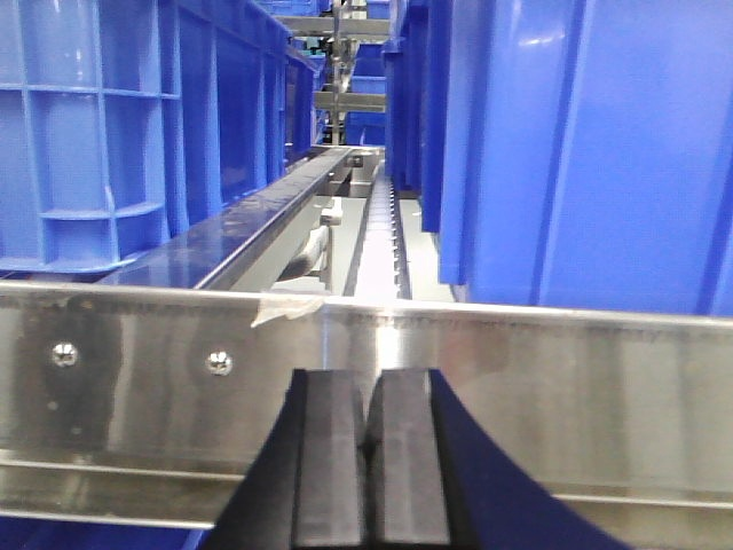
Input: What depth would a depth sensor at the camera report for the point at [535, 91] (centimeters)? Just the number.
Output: 20.2
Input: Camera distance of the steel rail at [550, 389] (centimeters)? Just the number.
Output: 21.3
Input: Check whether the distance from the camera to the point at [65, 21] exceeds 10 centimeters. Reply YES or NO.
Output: YES
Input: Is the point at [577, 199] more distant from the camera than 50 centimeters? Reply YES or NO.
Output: NO
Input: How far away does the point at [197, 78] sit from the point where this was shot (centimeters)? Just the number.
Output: 34.5
